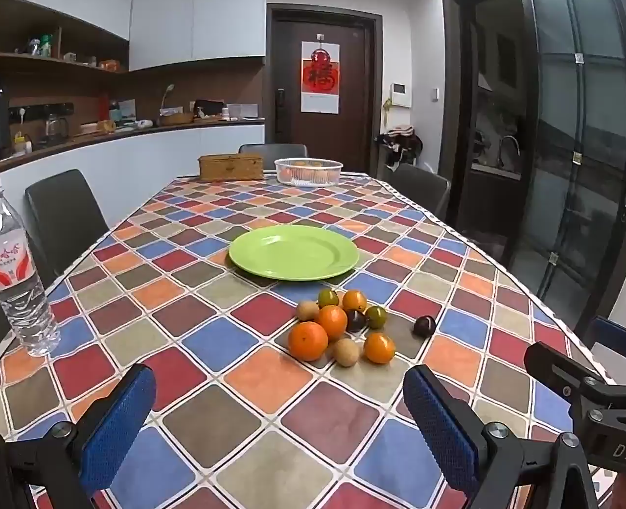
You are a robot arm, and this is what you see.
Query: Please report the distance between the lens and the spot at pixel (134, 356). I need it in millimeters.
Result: Approximately 276 millimeters.
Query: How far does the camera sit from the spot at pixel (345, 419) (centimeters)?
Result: I'd say 23.6 centimeters.
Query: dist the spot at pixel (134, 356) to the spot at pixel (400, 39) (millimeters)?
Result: Close to 2905 millimeters.
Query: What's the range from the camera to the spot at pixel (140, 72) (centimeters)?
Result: Around 168.5 centimeters.
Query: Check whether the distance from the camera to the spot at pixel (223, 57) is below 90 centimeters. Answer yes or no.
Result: no
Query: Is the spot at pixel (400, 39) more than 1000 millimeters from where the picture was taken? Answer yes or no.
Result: yes
